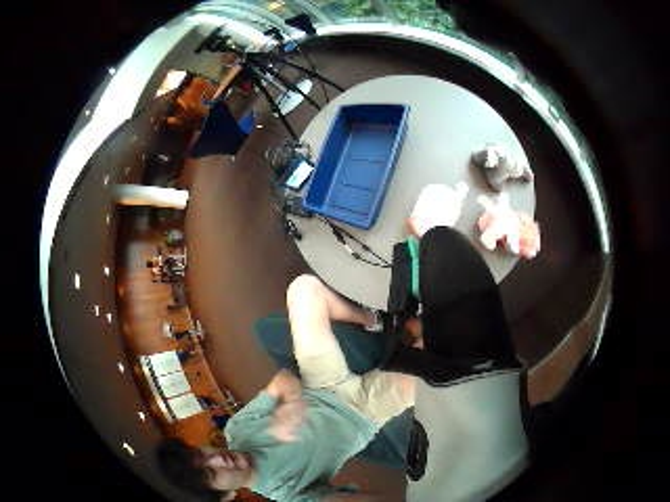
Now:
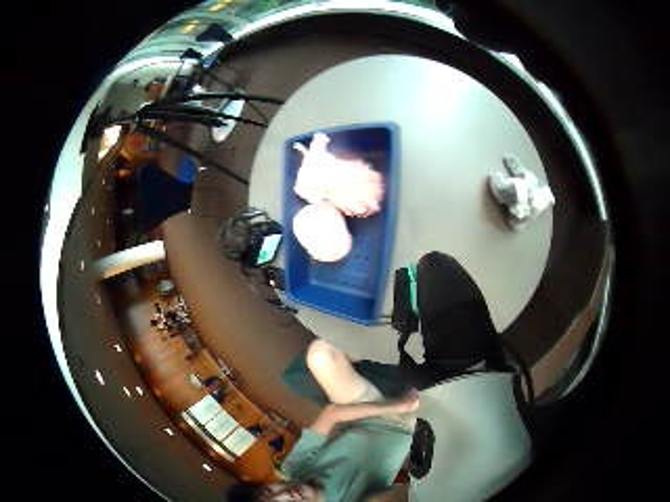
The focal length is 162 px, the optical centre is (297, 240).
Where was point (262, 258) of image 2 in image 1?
[292, 181]
